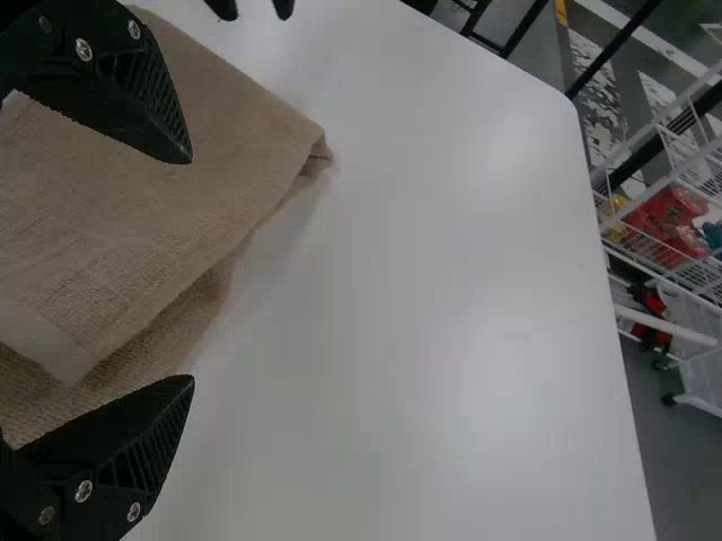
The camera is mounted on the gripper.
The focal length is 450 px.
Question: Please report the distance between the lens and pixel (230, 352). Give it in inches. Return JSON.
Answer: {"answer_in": 10.4}

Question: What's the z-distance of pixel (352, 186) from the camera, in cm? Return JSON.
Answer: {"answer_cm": 38.0}

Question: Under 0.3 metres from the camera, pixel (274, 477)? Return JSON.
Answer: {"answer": true}

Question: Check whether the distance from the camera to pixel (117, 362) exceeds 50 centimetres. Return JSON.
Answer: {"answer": false}

